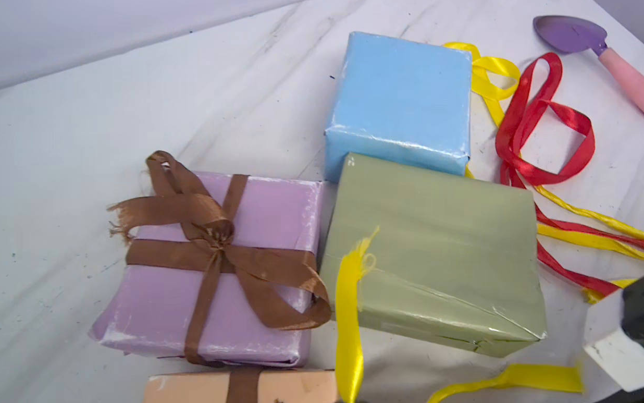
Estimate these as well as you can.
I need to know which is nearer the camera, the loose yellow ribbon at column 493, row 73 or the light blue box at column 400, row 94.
The light blue box
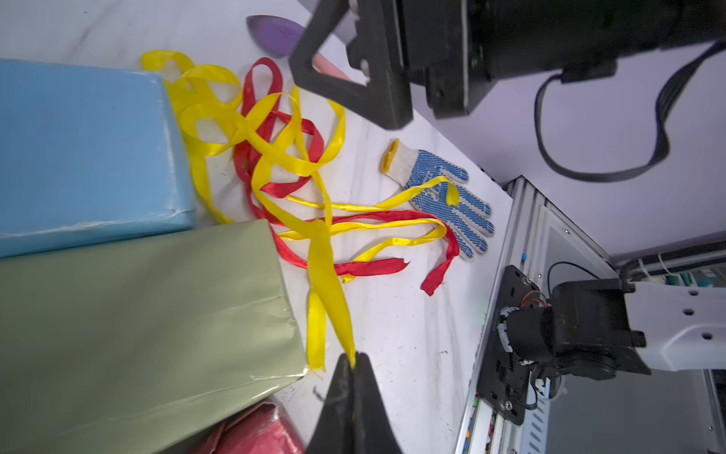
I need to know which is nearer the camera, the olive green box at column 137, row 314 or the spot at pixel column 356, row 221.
The olive green box at column 137, row 314
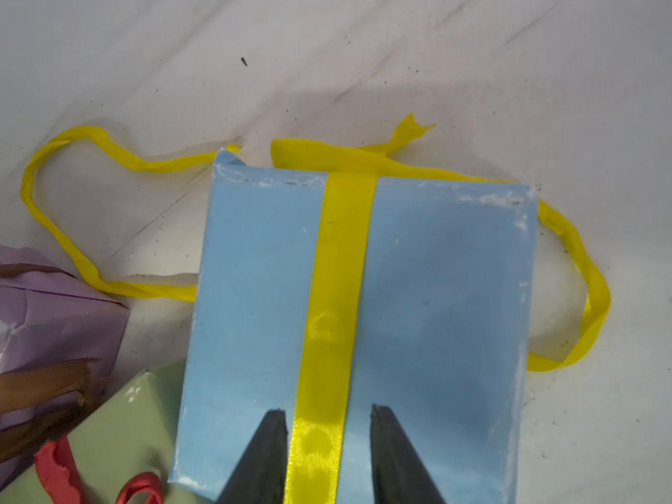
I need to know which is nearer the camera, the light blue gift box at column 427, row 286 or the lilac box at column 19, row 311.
The light blue gift box
